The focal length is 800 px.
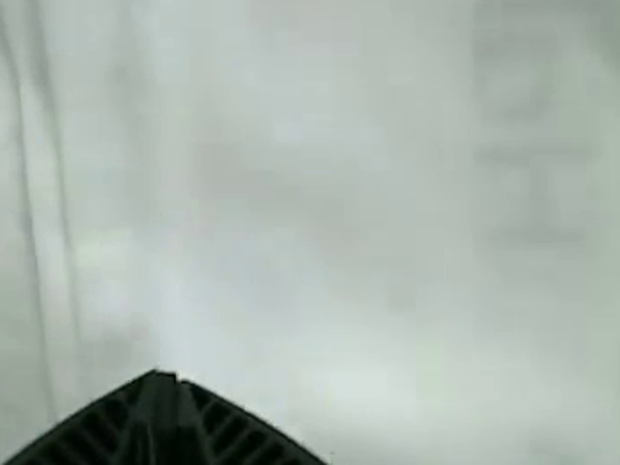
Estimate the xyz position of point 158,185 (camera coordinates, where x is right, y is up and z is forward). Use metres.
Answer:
(-0.026, 0.008, 0.137)

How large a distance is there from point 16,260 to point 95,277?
0.014 metres

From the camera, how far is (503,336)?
0.483ft

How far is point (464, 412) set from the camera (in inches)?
5.87

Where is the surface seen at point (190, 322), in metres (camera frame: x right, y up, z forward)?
(-0.021, -0.016, 0.142)

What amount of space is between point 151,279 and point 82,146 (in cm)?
2.6

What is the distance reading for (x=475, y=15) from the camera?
0.449 ft

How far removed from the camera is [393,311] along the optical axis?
146 millimetres

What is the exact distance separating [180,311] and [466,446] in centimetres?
5.8

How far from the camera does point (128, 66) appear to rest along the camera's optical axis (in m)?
0.133

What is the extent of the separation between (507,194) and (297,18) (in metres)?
0.046

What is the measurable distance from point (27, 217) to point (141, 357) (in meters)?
0.032

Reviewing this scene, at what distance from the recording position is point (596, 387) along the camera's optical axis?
0.149 metres

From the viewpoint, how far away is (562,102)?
140 millimetres

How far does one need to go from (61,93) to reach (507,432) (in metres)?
0.099

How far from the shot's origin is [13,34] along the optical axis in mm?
130

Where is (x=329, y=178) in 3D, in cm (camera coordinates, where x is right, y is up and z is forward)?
(0.3, 0.9, 13.9)

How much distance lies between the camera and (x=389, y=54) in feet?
0.451
